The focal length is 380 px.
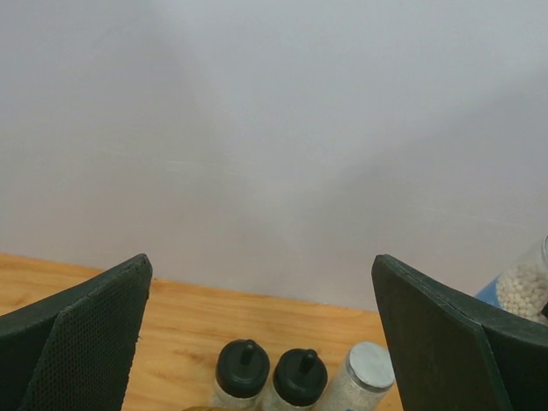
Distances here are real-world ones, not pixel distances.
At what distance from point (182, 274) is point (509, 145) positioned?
0.516m

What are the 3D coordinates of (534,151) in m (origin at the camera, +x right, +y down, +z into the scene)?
(0.339, -0.070, 0.499)

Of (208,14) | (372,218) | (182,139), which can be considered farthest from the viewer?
(372,218)

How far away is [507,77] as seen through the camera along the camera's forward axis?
444mm

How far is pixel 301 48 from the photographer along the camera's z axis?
426 mm

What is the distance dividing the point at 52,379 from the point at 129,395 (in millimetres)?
478

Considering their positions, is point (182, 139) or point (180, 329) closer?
point (182, 139)

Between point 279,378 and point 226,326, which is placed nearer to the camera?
point 279,378

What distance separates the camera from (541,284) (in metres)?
0.225

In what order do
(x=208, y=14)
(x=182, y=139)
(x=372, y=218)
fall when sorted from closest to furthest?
(x=208, y=14) < (x=182, y=139) < (x=372, y=218)

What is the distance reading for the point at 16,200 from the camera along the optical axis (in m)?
0.544

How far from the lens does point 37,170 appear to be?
0.514 metres

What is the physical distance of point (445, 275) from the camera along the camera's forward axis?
0.636 metres

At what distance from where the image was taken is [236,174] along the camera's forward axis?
52.0cm

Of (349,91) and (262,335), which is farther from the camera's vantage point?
(262,335)

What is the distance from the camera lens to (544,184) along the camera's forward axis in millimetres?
529

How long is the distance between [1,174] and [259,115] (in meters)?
0.373

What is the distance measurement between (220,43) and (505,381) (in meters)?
0.423

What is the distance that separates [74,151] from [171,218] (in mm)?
160

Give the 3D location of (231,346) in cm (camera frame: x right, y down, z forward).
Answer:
(-5.1, 16.6, 44.4)

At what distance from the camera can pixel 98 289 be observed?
0.100 metres

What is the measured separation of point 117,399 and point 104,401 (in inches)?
0.44

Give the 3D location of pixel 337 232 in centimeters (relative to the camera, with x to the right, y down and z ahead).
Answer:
(9.5, 4.2, 58.0)
